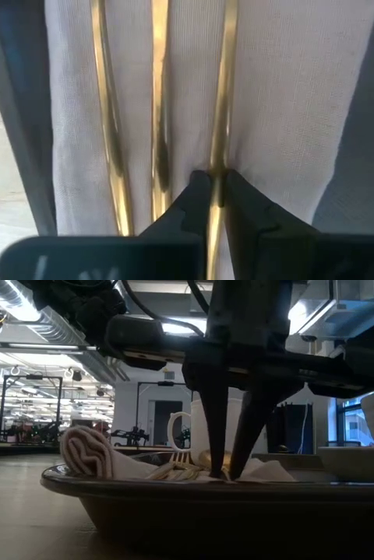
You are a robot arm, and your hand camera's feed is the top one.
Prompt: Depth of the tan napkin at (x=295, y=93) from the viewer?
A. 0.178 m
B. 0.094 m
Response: B

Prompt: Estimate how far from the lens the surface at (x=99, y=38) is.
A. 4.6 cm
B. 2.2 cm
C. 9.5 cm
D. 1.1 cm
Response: C

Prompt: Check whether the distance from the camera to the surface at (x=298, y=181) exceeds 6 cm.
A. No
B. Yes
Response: B

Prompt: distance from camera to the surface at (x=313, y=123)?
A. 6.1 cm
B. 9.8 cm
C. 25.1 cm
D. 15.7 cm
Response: B

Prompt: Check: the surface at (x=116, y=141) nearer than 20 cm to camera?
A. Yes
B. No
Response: A

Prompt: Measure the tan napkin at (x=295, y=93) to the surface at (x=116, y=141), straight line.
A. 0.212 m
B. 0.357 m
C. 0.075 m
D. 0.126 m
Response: C

